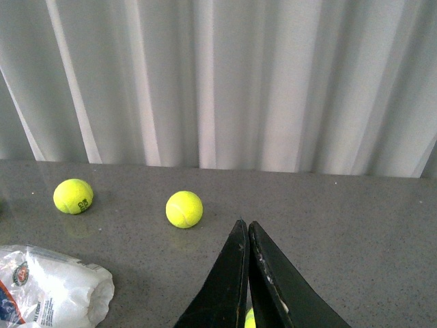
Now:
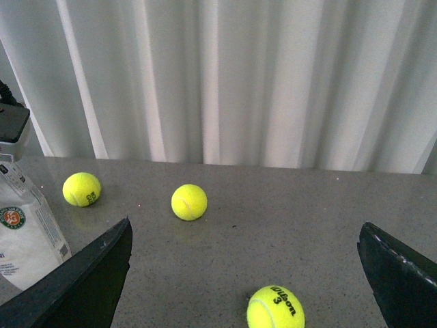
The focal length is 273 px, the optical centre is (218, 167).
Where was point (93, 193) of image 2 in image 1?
[85, 200]
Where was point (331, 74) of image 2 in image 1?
[329, 77]
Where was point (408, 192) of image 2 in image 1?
[407, 196]
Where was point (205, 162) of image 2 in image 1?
[201, 166]
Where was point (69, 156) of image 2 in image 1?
[62, 161]
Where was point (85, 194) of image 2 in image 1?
[76, 201]
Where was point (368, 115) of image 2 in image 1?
[366, 118]
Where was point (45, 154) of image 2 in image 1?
[36, 159]
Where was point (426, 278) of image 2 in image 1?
on the gripper
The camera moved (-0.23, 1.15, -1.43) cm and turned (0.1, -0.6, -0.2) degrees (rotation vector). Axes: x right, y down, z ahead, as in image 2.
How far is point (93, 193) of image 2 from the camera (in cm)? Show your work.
In image 1: (85, 200)
Lens distortion: small
With the camera's turn undone = (85, 200) rotated by (-0.1, 0.6, 0.2) degrees = (88, 200)
Disparity in y = 200 - 193 = 7 px, too small to triangulate
Depth by eye ≈ 54.9 cm
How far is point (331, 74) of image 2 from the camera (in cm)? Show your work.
In image 1: (329, 77)
Lens distortion: small
With the camera's turn undone = (329, 77) rotated by (-0.1, 0.6, 0.2) degrees = (333, 78)
Disparity in y = 78 - 74 = 4 px, too small to triangulate
Depth by eye ≈ 59.7 cm
